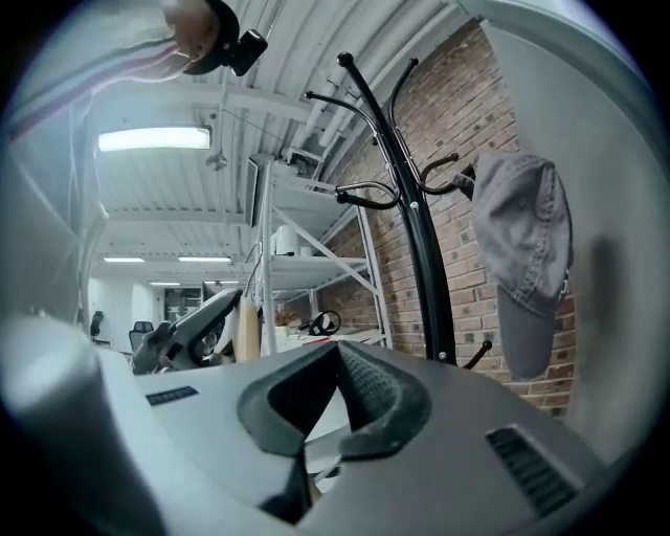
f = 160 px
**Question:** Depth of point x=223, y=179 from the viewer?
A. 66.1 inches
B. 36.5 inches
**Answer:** A.

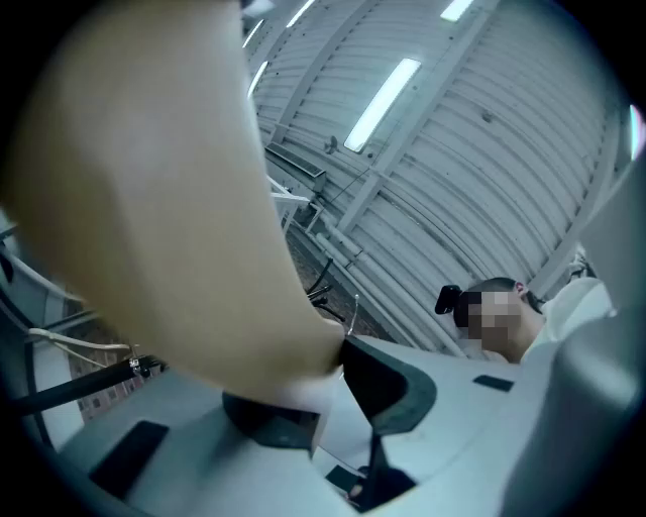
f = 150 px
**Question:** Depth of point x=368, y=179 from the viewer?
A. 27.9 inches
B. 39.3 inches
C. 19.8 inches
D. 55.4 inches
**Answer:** D.

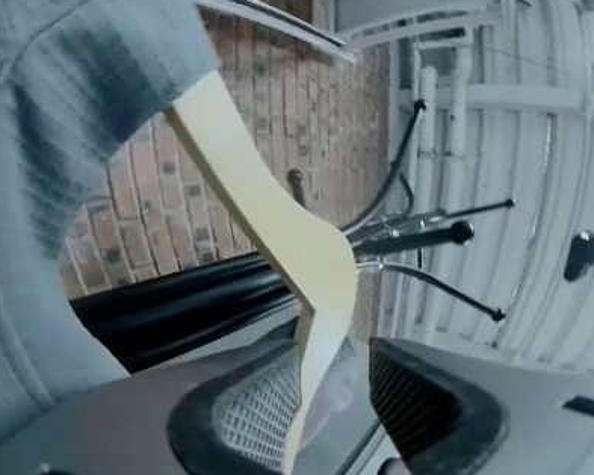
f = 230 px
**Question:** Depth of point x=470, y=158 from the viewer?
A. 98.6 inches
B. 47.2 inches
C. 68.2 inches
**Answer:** B.

